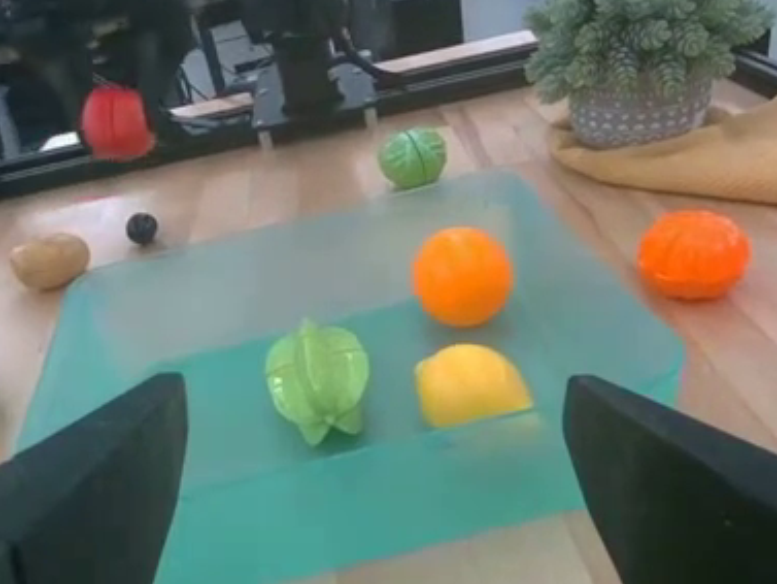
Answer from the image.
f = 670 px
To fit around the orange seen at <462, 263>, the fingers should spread 0.052 m.
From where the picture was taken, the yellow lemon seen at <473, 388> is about 0.288 m away.
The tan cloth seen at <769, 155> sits 0.412 m from the camera.
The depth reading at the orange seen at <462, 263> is 0.349 m.
